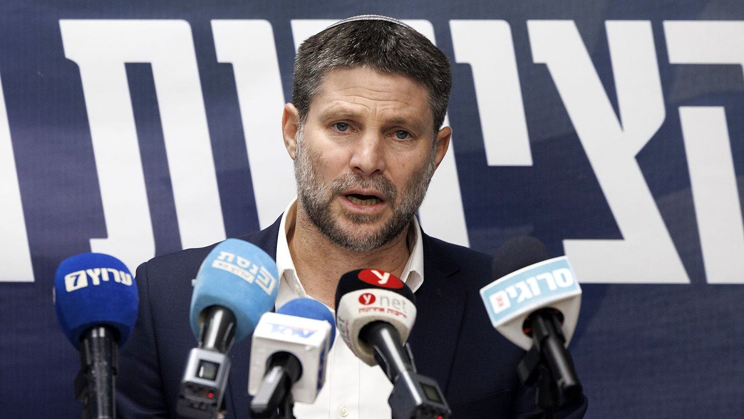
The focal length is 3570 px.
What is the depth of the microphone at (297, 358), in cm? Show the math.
Edges: (297, 298), (285, 418)
True size across the view ≈ 10.2 cm
Size in the image = √((297 − 285)² + (418 − 298)²) = 121 px
Depth = focal length × true size / size in the image = 3570 × 10.2 / 121 = 300.9 cm
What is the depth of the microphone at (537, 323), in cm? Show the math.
Edges: (507, 240), (578, 401)
True size across the view ≈ 14.9 cm
Size in the image = √((578 − 507)² + (401 − 240)²) = 176 px
Depth = focal length × true size / size in the image = 3570 × 14.9 / 176 = 302.2 cm
